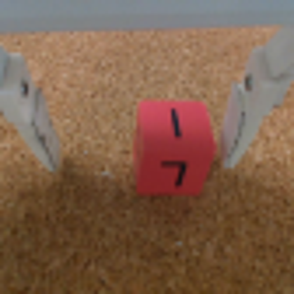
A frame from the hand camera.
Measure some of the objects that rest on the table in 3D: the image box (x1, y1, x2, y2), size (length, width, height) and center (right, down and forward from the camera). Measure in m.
red cube: [133, 102, 217, 196], [0.035, 0.034, 0.037], [0.011, 0.002, 0.187] m

